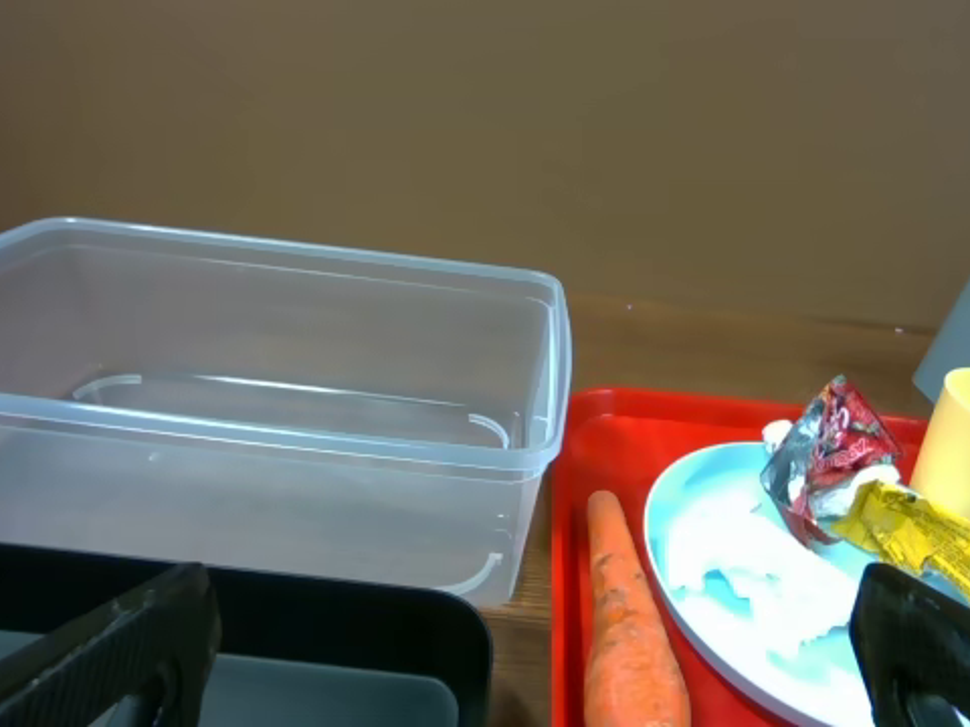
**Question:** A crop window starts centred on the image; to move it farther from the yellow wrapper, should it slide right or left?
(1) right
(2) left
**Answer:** 2

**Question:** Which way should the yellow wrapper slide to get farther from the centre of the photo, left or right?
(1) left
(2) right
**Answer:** 2

